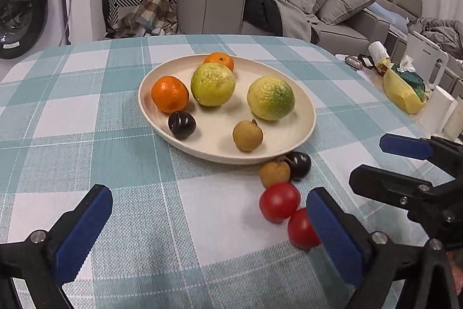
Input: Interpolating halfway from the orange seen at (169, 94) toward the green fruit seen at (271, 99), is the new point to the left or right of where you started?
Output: right
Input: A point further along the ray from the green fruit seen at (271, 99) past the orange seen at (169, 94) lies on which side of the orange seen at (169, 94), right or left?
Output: left
